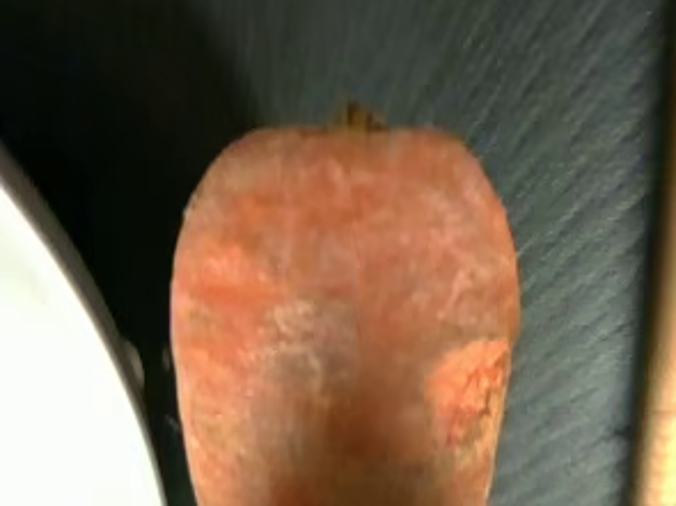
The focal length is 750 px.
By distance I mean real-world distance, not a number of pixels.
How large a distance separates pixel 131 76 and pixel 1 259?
0.105 feet

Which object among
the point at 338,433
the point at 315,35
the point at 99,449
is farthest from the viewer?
the point at 99,449

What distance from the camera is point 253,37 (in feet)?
0.320

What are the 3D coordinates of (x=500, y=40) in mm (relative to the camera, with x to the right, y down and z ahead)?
(20, -27, 95)

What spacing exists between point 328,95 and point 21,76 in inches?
1.61

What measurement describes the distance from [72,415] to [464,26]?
0.081m

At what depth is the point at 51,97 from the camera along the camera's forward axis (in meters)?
0.102

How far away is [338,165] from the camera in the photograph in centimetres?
5.7

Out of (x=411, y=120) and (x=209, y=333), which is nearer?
(x=209, y=333)

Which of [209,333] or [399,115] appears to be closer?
[209,333]

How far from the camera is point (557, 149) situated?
0.100 meters

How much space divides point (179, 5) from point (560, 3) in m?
0.047

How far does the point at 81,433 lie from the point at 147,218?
0.122ft

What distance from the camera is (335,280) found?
0.054m

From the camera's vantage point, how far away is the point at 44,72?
0.332ft

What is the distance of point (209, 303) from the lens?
0.189 feet

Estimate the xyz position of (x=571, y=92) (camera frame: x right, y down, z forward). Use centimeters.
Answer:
(3.0, -2.0, 9.7)

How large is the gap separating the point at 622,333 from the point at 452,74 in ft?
0.149

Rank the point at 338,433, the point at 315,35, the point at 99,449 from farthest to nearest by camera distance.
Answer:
1. the point at 99,449
2. the point at 315,35
3. the point at 338,433

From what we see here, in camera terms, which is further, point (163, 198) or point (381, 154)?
point (163, 198)

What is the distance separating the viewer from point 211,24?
0.097m

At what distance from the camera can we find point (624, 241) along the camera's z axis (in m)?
0.103

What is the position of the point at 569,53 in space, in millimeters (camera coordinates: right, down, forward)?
(29, -25, 95)
